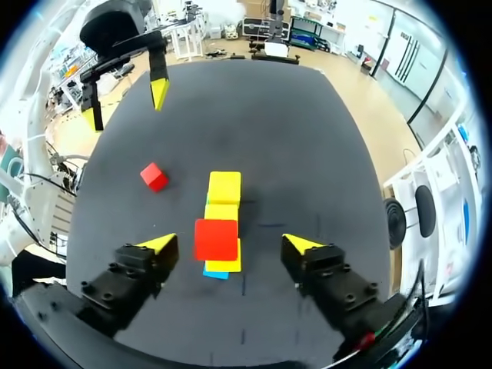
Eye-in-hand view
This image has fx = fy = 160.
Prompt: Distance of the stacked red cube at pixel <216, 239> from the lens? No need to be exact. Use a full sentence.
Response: Relative to the camera, the stacked red cube at pixel <216, 239> sits at a depth of 4 in.

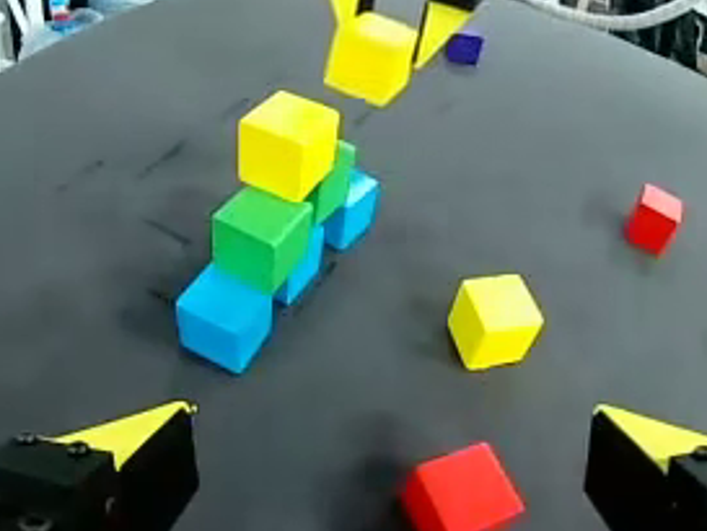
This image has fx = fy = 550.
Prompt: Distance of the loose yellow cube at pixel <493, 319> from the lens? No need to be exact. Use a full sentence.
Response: Relative to the camera, the loose yellow cube at pixel <493, 319> sits at a depth of 9 in.

